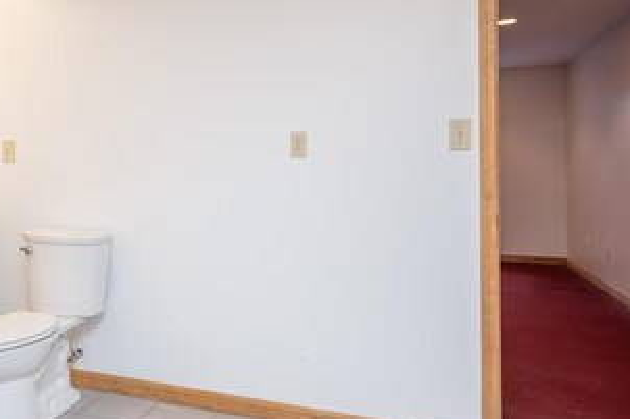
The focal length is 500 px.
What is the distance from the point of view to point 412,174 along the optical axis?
7.01 ft

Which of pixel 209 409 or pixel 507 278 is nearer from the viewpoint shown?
pixel 209 409

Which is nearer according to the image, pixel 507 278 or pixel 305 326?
pixel 305 326

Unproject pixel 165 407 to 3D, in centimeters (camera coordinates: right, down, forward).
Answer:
(-72, 93, 231)

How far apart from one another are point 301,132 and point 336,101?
0.65 feet

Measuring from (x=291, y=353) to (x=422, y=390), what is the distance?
0.53m

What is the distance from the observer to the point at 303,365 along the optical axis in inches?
89.1

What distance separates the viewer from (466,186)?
210cm

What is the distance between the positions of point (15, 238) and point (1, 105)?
0.75 meters

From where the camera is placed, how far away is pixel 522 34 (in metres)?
4.84

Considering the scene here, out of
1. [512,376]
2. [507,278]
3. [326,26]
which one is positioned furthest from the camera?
[507,278]

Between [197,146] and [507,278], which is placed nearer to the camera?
[197,146]

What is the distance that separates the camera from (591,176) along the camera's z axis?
546cm

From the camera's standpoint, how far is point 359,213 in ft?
7.17

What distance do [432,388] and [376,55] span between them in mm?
1357

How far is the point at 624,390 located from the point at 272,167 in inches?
81.9

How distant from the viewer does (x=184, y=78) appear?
2249 millimetres

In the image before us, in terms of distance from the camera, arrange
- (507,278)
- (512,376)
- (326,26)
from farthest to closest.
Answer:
(507,278) → (512,376) → (326,26)

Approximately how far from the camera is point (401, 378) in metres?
2.20

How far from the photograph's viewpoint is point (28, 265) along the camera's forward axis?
2215 millimetres

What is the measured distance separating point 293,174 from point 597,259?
4.12 m

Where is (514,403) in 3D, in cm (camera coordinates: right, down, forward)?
(86, 88, 266)

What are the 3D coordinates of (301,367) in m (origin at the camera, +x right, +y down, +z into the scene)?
(-0.09, 0.68, 2.26)
